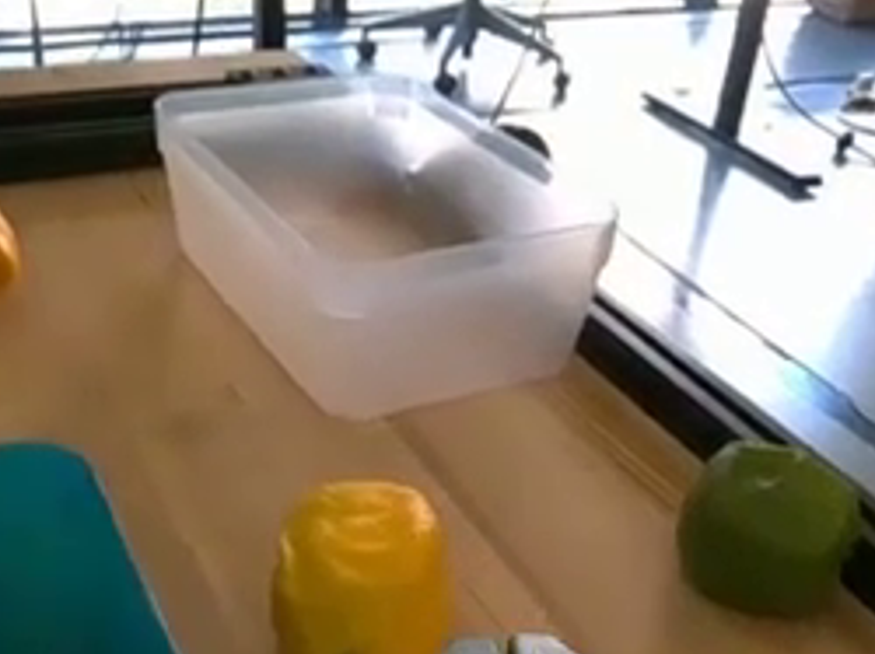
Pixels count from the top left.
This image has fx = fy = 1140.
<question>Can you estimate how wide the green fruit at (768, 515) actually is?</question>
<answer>approx. 5 centimeters</answer>
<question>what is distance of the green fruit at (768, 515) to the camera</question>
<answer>approx. 33 centimeters</answer>
